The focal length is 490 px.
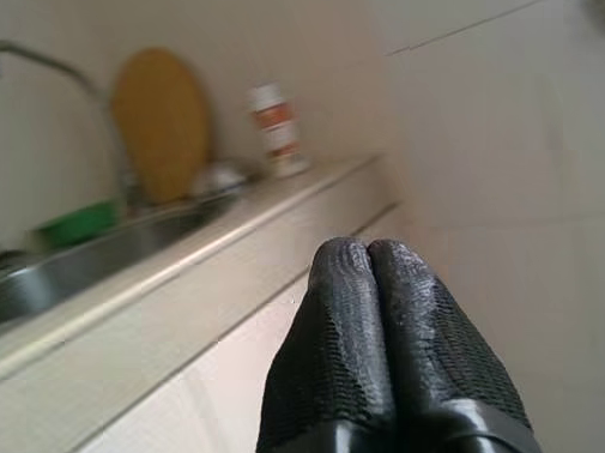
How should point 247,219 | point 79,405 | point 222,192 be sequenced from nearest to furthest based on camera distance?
point 79,405 → point 247,219 → point 222,192

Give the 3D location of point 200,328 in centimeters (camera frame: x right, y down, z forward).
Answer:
(-8.9, 8.9, 43.8)

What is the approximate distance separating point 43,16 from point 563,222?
36.77 inches

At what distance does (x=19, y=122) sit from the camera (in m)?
0.869

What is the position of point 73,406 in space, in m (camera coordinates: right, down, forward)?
(-0.161, 0.127, 0.359)

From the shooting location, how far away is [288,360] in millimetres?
66

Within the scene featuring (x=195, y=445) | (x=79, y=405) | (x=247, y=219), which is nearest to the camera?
(x=79, y=405)

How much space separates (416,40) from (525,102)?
153mm

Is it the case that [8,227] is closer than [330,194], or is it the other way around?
[330,194]

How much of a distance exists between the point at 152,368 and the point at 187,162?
52.3 cm

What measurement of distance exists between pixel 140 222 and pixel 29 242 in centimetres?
21.2

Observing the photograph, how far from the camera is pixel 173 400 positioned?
0.416 metres

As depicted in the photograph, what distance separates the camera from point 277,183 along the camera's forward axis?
68.7 cm

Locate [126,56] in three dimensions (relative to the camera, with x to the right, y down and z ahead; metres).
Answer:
(-0.328, -0.317, 0.919)

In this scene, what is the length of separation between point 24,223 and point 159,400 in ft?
2.010

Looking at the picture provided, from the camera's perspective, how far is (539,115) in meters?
0.519

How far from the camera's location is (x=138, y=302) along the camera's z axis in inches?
15.69

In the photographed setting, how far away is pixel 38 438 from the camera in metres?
0.342

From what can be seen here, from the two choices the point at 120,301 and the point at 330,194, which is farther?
the point at 330,194

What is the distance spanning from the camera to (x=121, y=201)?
962mm

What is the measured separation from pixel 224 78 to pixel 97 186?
345 mm

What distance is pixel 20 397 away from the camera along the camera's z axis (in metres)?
0.336
